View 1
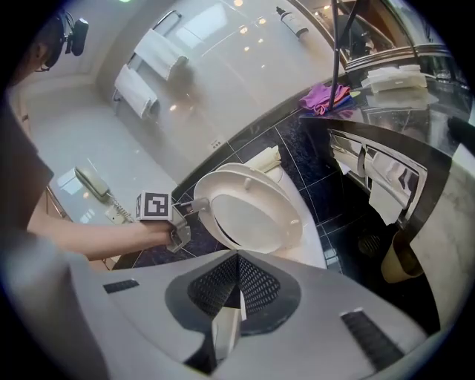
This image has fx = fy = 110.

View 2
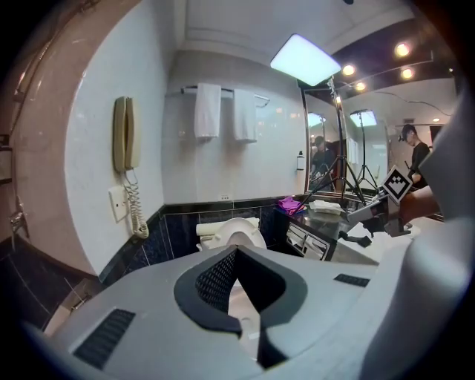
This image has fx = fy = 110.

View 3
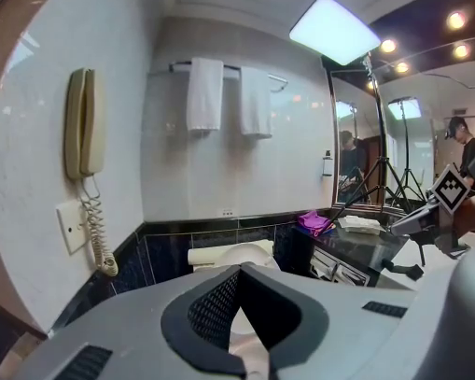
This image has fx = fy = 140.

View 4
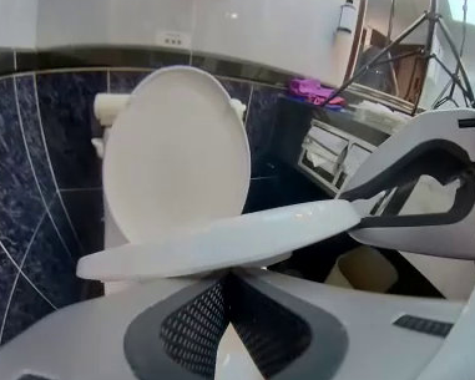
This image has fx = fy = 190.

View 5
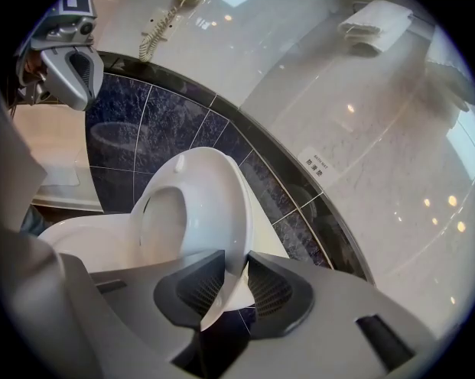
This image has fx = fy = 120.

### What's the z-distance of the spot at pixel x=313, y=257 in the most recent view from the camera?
The camera depth at the spot at pixel x=313, y=257 in the most recent view is 207 millimeters.

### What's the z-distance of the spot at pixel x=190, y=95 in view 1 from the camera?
From where the picture was taken, the spot at pixel x=190, y=95 in view 1 is about 401 millimeters away.

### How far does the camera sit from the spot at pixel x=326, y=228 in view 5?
The estimated depth of the spot at pixel x=326, y=228 in view 5 from the camera is 197 millimeters.

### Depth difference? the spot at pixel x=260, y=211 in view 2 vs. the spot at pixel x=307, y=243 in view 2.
Measured from the camera, the spot at pixel x=260, y=211 in view 2 sits behind the spot at pixel x=307, y=243 in view 2 by 289 millimeters.

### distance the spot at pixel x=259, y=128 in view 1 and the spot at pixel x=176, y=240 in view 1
The spot at pixel x=176, y=240 in view 1 lies at a distance from the spot at pixel x=259, y=128 in view 1 of about 536 millimeters.

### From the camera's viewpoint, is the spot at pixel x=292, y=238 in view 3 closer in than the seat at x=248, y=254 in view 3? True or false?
False.

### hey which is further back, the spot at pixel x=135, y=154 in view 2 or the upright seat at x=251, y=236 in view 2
Checking the spot at pixel x=135, y=154 in view 2 against the upright seat at x=251, y=236 in view 2, the farther from the camera turns out to be the upright seat at x=251, y=236 in view 2.

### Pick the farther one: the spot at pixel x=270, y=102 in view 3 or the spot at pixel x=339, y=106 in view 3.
Checking the spot at pixel x=270, y=102 in view 3 against the spot at pixel x=339, y=106 in view 3, the farther from the camera turns out to be the spot at pixel x=339, y=106 in view 3.

